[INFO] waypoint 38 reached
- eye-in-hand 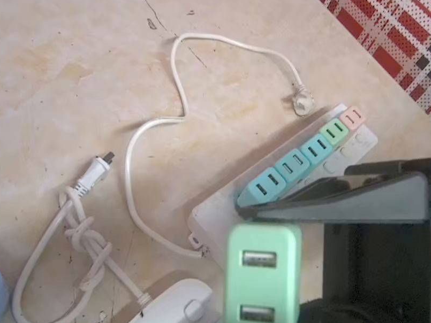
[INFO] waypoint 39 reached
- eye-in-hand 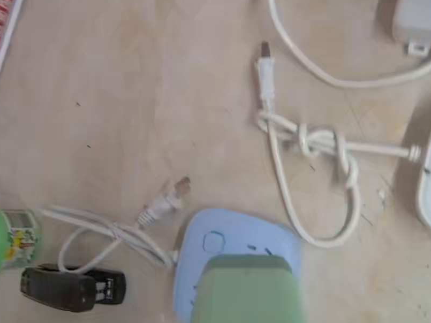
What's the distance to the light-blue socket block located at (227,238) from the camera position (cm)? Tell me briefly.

It's 29.1 cm away.

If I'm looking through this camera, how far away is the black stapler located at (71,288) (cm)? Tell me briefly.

Estimated at 32.9 cm.

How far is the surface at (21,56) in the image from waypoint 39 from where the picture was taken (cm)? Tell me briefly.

46.9 cm from the camera.

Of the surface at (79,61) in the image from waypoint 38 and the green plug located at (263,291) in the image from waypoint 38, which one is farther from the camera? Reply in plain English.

The surface at (79,61) in the image from waypoint 38, by depth.

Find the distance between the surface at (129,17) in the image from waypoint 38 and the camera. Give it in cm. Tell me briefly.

It's about 54.7 cm away.

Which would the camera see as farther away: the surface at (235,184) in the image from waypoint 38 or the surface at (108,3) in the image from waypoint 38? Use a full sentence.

The surface at (108,3) in the image from waypoint 38 is the farther one.

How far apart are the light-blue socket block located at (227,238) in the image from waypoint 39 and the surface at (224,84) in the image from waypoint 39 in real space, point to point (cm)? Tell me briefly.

Estimated: 13.7 cm.

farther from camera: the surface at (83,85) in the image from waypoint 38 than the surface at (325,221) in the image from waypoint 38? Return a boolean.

true

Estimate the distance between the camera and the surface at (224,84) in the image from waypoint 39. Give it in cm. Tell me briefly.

Somewhere near 34.4 cm.

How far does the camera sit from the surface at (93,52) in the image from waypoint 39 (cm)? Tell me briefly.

Around 41.9 cm.

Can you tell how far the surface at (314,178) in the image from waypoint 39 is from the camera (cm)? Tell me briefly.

I'd say 29.6 cm.

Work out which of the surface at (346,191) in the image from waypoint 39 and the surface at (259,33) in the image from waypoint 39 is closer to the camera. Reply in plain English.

The surface at (346,191) in the image from waypoint 39, I think.

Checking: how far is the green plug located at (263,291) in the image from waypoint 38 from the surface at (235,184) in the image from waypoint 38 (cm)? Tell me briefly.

Roughly 27.8 cm.

